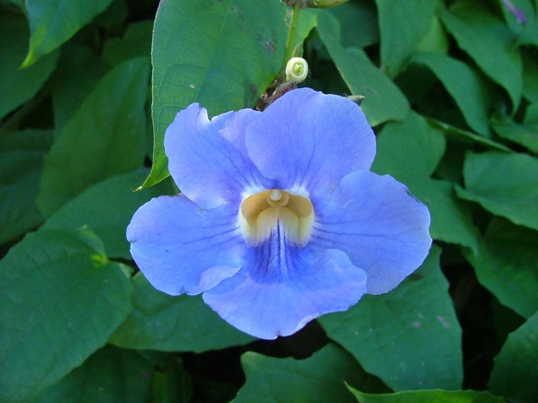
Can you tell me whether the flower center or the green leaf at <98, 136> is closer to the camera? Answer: flower center
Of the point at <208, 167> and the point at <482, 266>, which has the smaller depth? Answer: point at <208, 167>
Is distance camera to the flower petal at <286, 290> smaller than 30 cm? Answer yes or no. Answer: Yes.
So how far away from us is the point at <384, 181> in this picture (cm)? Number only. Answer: 17.3
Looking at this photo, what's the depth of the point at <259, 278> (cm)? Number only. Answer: 18.1
